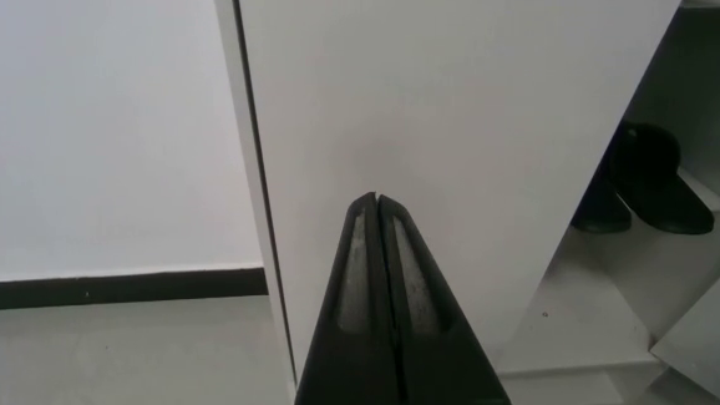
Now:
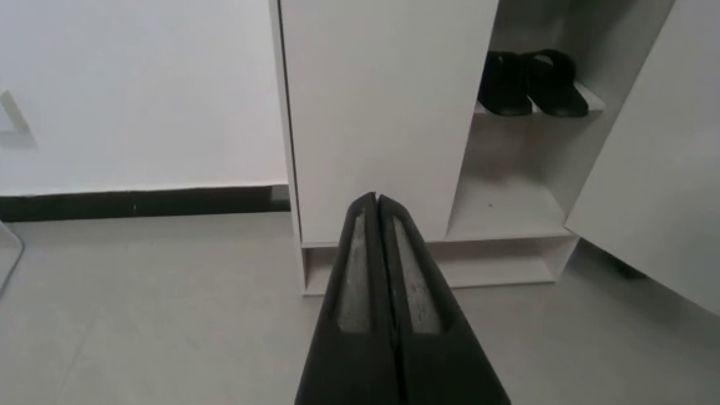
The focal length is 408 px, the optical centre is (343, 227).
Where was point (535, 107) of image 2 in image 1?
[630, 214]
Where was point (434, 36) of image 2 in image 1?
[506, 151]
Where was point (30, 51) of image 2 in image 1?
out of view
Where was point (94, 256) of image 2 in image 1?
[30, 365]
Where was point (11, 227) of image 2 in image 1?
out of view
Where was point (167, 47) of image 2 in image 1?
[107, 112]
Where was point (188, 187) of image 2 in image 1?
[152, 271]
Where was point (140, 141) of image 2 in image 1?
[84, 222]
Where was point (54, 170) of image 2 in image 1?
out of view
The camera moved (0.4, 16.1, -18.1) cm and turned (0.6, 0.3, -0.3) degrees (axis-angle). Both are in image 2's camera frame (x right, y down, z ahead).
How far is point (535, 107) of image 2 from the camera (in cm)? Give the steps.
Match in image 1: (630, 214)
Lens distortion: small
With the camera's turn undone = (630, 214) rotated by (-0.6, -0.3, 0.3) degrees = (627, 220)
Disparity in y = 220 - 107 = 113 px
Pixels from centre = 220 - 227 = -7 px
Depth = (focal length × move down - pixels from centre × move ahead) / disparity = (408 × 16.1 - (-7) × (-18.1)) / 113 = (6568.8 - 126.7) / 113 = 6442.1 / 113 = 57.0 cm
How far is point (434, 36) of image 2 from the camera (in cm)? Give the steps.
Match in image 1: (506, 151)
Lens distortion: small
With the camera's turn undone = (506, 151) rotated by (-0.6, -0.3, 0.3) degrees = (504, 156)
Disparity in y = 156 - 36 = 120 px
Pixels from centre = 156 - 227 = -71 px
Depth = (focal length × move down - pixels from centre × move ahead) / disparity = (408 × 16.1 - (-71) × (-18.1)) / 120 = (6568.8 - 1285.1) / 120 = 5283.7 / 120 = 44.0 cm
